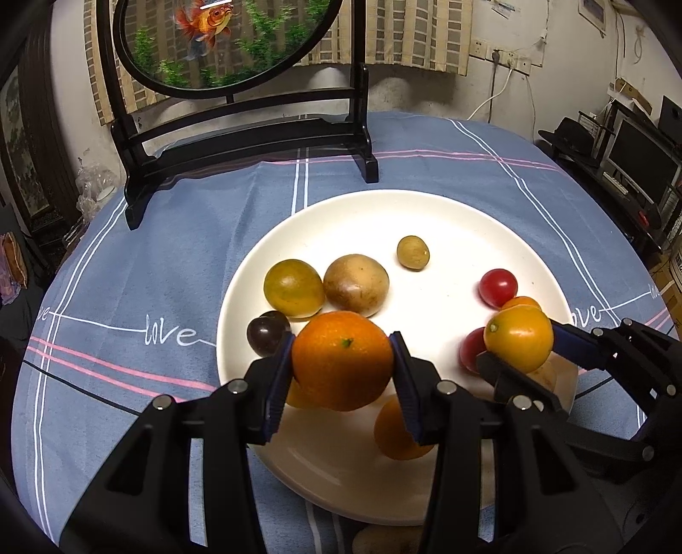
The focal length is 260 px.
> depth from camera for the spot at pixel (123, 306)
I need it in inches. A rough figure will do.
8
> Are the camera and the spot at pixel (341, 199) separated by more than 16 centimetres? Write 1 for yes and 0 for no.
1
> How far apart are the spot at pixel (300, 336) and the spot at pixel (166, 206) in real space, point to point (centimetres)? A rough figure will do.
31
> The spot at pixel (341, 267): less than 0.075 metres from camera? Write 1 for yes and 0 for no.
0
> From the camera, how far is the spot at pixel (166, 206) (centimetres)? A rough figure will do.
29
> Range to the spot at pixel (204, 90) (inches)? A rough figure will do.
10
